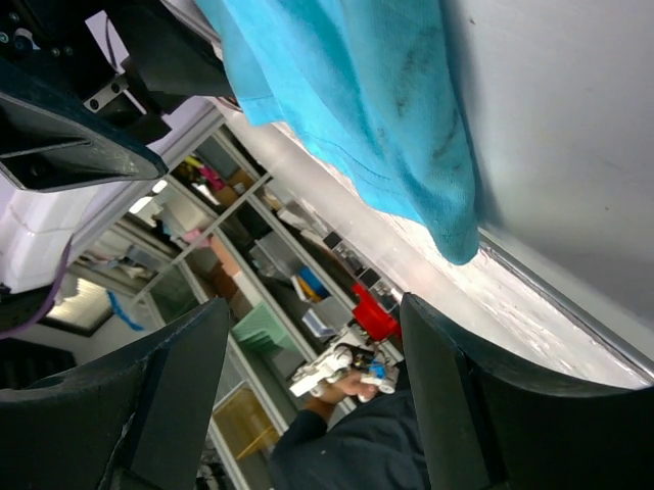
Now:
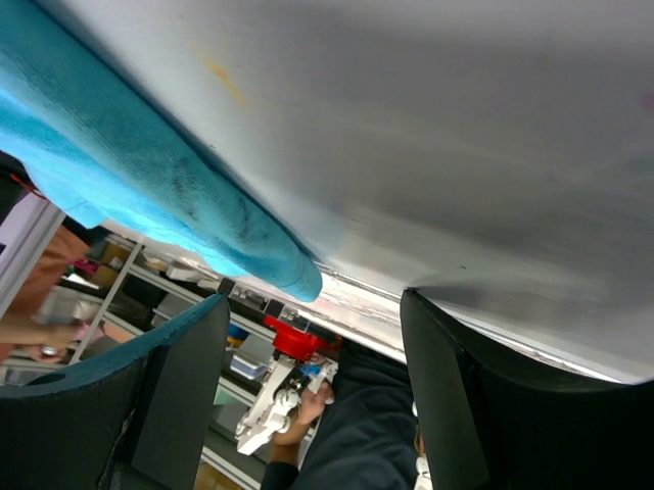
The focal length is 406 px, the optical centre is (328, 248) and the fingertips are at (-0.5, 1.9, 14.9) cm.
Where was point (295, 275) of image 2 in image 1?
[460, 227]
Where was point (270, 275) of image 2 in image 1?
[434, 217]
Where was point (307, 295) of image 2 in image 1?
[458, 255]
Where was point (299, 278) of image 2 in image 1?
[462, 232]
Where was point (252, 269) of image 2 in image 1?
[418, 203]
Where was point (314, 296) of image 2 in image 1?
[464, 261]
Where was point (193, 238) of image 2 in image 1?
[362, 154]
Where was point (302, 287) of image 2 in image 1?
[460, 244]
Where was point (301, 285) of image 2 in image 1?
[460, 241]
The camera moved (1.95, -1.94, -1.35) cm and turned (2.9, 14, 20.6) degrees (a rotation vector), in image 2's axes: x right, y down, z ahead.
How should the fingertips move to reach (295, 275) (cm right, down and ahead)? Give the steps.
Match in image 1: (460, 227)
Lens distortion: small
Without the rotation = (460, 227) rotated by (-2.9, -14, -20.6) degrees = (347, 222)
Shift in y = 222 - 275 = -53 px
Pixels from centre = 222 - 248 = -26 px
Depth = (focal length * move down - pixels from centre * move ahead) / shift = (406 * (-1.94) - (-26) * (-1.35)) / (-53) = (-787.64 - 35.1) / (-53) = -822.74 / (-53) = 15.5 cm
Right of the camera = (x - centre x) * depth / focal length = (295 - 328) * 15.5 / 406 = -1.3 cm
Down from the camera = (y - centre y) * depth / focal length = (275 - 248) * 15.5 / 406 = 1.0 cm
From the fingertips = (right, down, depth) - fingertips = (-1.3, 1.0, 15.5) - (-0.5, 1.9, 14.9) = (-0.8, -0.9, 0.6) cm
Is that point where the fingertips would close? maybe
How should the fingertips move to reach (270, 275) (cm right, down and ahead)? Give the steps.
Match in image 1: (434, 217)
Lens distortion: small
Without the rotation = (434, 217) rotated by (-2.9, -14, -20.6) degrees = (321, 221)
Shift in y = 221 - 275 = -54 px
Pixels from centre = 221 - 248 = -27 px
Depth = (focal length * move down - pixels from centre * move ahead) / shift = (406 * (-1.94) - (-27) * (-1.35)) / (-54) = (-787.64 - 36.45) / (-54) = -824.09 / (-54) = 15.3 cm
Right of the camera = (x - centre x) * depth / focal length = (270 - 328) * 15.3 / 406 = -2.2 cm
Down from the camera = (y - centre y) * depth / focal length = (275 - 248) * 15.3 / 406 = 1.0 cm
From the fingertips = (right, down, depth) - fingertips = (-2.2, 1.0, 15.3) - (-0.5, 1.9, 14.9) = (-1.7, -0.9, 0.4) cm
Is that point where the fingertips would close? maybe
